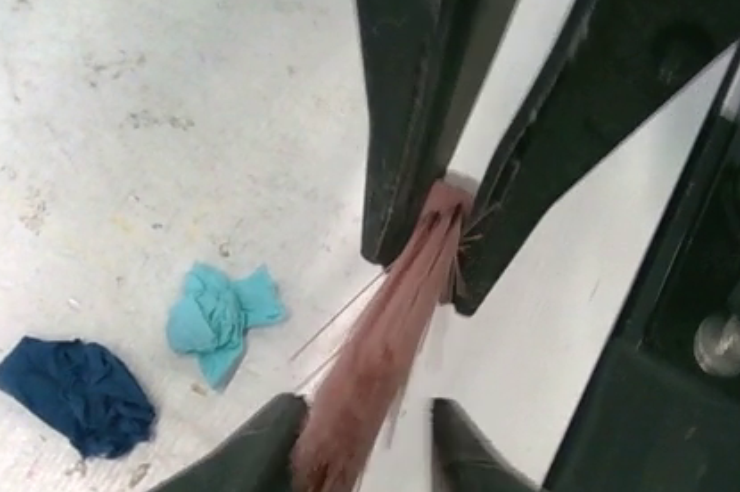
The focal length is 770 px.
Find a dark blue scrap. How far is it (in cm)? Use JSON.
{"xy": [66, 377], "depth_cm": 30.7}
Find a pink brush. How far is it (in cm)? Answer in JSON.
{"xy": [359, 389], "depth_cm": 13.8}
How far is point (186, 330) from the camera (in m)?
0.321
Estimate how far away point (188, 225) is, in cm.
34.3
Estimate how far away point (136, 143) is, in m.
0.347
